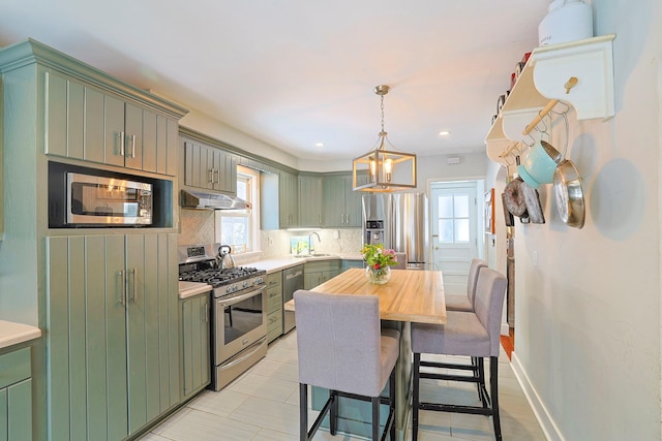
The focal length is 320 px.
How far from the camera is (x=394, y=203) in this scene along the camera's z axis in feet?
15.3

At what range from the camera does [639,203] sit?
1.09m

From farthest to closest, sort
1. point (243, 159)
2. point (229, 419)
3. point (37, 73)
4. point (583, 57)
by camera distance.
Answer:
point (243, 159), point (229, 419), point (37, 73), point (583, 57)

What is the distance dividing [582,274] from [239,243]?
3.54 meters

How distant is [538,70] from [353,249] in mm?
4313

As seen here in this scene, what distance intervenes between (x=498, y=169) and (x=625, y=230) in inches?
116

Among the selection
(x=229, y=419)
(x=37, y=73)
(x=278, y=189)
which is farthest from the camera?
(x=278, y=189)

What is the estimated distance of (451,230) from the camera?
5648 mm

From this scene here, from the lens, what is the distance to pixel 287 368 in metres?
3.06

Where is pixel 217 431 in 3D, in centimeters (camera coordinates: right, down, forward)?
(-76, 142, 213)

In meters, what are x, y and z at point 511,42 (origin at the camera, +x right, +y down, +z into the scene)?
(1.08, -1.07, 1.90)

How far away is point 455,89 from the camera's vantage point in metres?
2.59

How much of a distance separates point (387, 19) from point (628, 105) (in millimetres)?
1140

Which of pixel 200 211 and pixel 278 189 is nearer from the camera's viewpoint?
pixel 200 211

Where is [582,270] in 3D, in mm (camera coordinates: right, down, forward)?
(1210, 239, 1521)

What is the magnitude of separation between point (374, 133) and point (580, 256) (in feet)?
8.96

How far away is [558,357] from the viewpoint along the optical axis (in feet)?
6.11

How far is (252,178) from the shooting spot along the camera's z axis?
446 centimetres

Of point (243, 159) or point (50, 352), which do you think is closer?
point (50, 352)

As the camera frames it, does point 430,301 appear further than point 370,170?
No

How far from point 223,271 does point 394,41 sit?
8.10ft

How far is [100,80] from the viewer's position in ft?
5.85

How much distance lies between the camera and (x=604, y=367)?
133 centimetres
